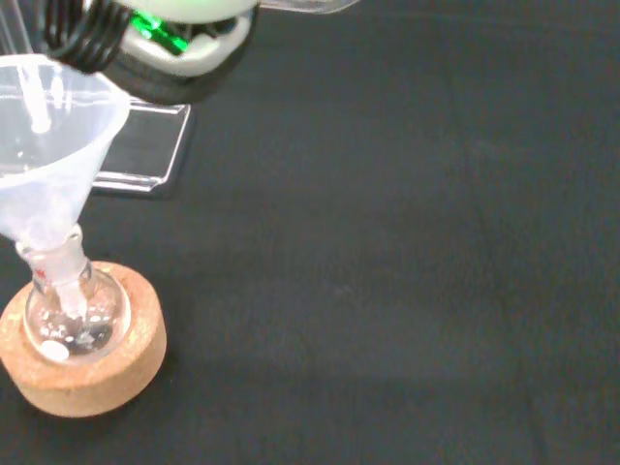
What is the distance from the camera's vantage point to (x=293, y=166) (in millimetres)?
442

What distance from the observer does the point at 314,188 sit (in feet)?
1.402

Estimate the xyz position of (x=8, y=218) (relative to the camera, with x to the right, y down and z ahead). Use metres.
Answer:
(-0.111, -0.005, 0.218)

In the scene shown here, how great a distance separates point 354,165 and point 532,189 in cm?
13.3

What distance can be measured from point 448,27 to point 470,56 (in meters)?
0.054

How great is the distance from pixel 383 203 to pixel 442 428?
0.166 m

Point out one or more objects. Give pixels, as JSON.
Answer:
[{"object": "round glass flask", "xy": [72, 314]}]

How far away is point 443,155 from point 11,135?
0.313 metres

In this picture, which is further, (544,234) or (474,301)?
(544,234)

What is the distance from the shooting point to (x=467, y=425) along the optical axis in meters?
0.313

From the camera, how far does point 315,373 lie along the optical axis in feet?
1.072

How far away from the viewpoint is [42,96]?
0.803ft

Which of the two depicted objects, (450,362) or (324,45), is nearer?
(450,362)

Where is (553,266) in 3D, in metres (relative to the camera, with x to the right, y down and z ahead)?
(0.158, 0.022, 0.391)

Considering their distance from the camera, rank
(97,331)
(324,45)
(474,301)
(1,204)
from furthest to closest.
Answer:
(324,45)
(474,301)
(97,331)
(1,204)

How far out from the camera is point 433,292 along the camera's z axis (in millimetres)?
370

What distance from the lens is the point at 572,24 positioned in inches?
24.27

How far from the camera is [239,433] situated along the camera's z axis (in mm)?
302
